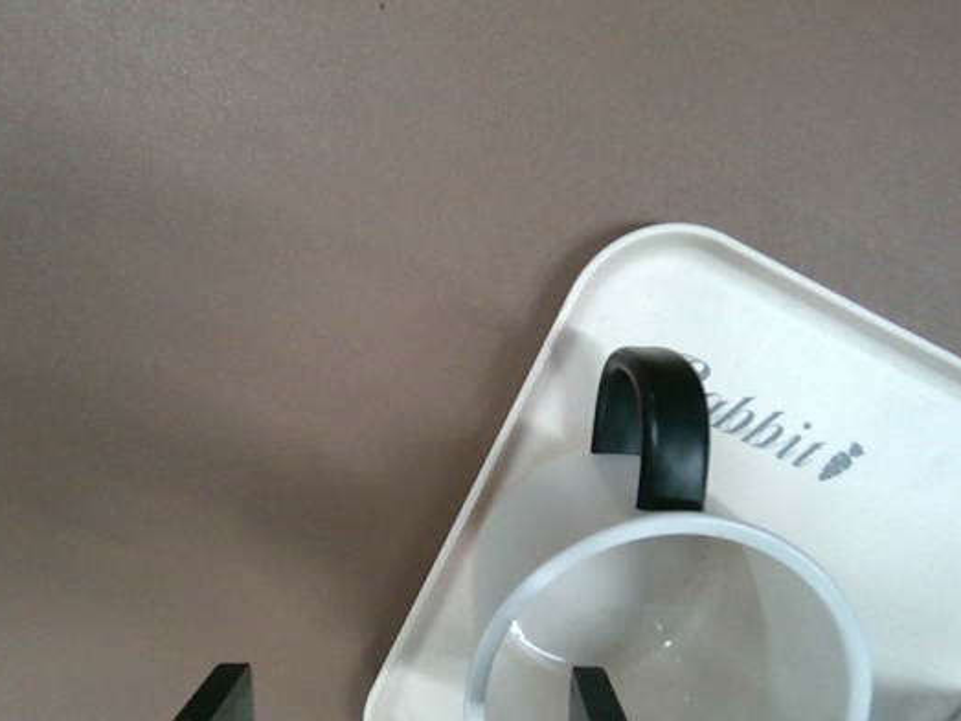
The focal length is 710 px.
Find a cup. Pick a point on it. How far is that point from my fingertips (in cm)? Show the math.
Where the fingertips would meet: pixel (409, 718), depth ≈ 16.4 cm
Cup: pixel (728, 642), depth ≈ 22.8 cm
Ahead = object depth - fingertip depth = 22.8 - 16.4 = 6.4 cm
Right of the fingertips ≈ 9.9 cm
Down from the fingertips ≈ 0.0 cm
Total distance = √(ahead² + right² + down²) = √(6.4² + 9.9² + 0.0²) = 11.8 cm
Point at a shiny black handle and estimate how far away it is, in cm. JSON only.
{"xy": [651, 400], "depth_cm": 16.3}
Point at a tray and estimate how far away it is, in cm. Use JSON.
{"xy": [866, 446], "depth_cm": 24.0}
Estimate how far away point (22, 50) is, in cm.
21.2
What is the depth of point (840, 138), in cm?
22.0
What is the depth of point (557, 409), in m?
0.233
